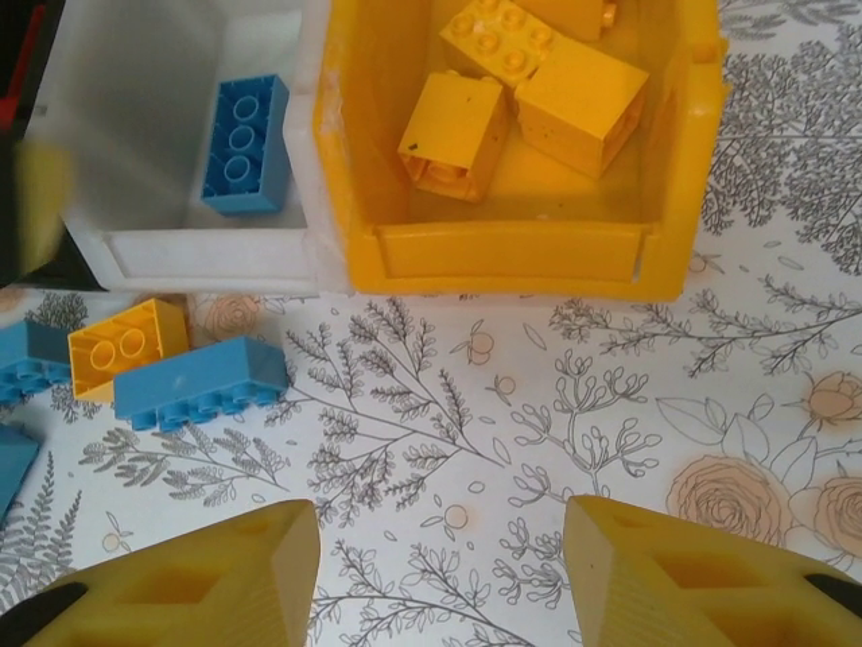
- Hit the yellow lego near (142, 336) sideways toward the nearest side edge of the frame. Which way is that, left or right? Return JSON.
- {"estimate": "left"}
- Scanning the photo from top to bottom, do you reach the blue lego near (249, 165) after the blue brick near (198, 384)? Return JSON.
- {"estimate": "no"}
